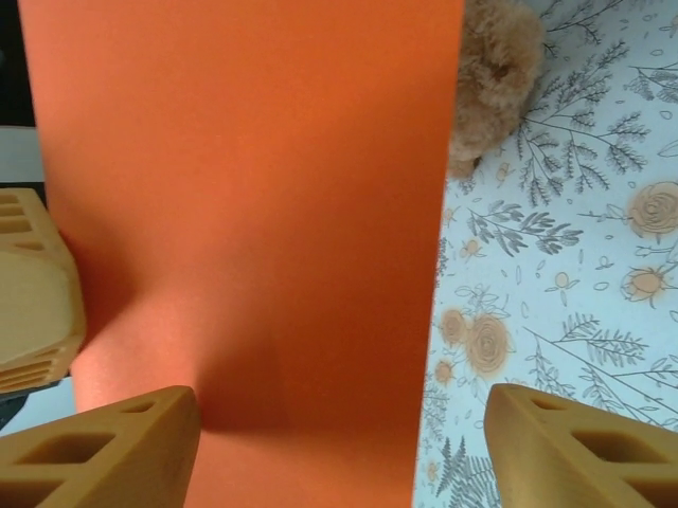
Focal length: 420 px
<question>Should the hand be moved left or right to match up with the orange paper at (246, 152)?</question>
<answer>Pretty sure it's left.</answer>
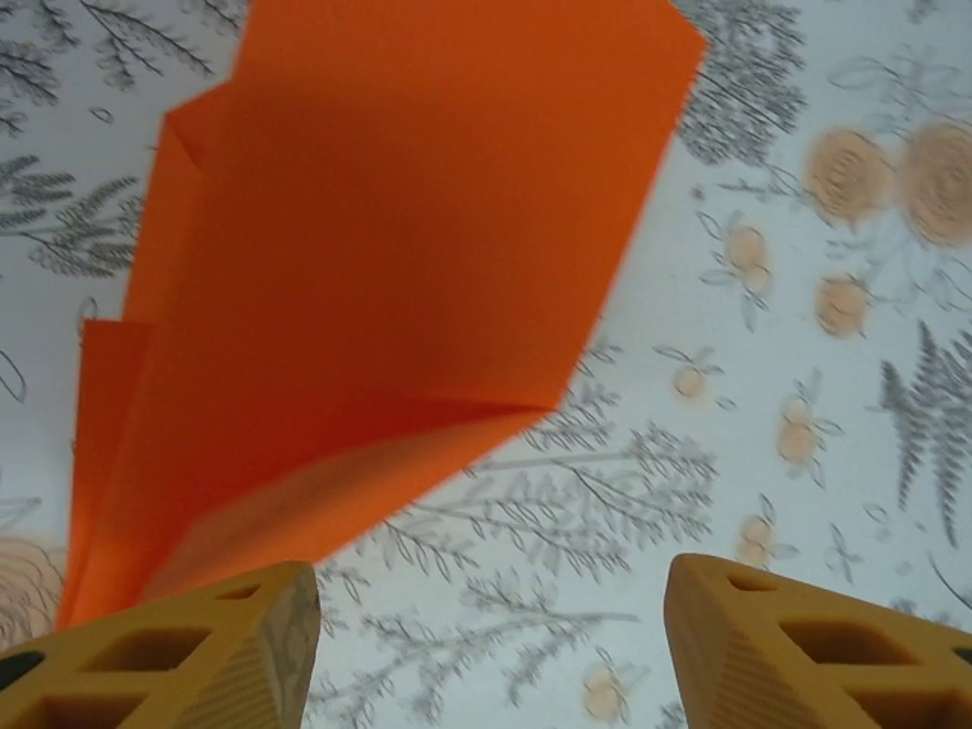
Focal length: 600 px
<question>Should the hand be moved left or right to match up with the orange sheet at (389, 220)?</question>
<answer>Pretty sure it's left.</answer>
